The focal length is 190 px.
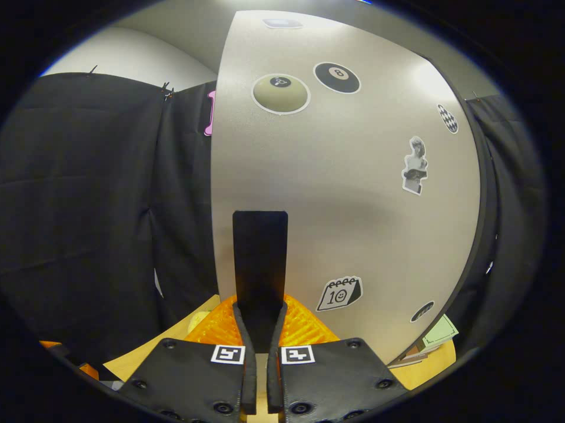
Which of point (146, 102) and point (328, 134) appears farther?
point (146, 102)

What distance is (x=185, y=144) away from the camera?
79.2 cm

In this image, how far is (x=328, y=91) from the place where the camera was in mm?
119

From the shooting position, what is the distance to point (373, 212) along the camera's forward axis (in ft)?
0.432

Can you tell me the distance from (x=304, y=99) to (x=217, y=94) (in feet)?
0.226

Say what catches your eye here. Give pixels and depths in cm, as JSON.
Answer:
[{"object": "single dark upright door handle", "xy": [260, 264], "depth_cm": 9.8}, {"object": "calendar", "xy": [339, 294], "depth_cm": 14.1}, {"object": "cabinet door", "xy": [354, 194], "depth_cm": 13.0}]

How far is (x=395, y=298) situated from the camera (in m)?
0.141

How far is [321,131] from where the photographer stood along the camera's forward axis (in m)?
0.125

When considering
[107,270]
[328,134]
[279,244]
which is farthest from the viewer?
[107,270]

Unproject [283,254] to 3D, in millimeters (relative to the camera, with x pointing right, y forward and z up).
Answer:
(1, 99, -26)

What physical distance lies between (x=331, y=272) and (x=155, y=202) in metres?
0.977

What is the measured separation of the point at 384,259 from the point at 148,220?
1047mm

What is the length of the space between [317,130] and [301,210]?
0.067m

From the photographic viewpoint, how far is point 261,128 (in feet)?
0.406

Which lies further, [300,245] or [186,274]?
[186,274]

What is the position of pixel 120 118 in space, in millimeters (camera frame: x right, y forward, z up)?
(-1010, 731, 705)

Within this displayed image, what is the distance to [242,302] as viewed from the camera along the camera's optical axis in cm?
9.9

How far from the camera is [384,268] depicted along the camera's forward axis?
0.137 m
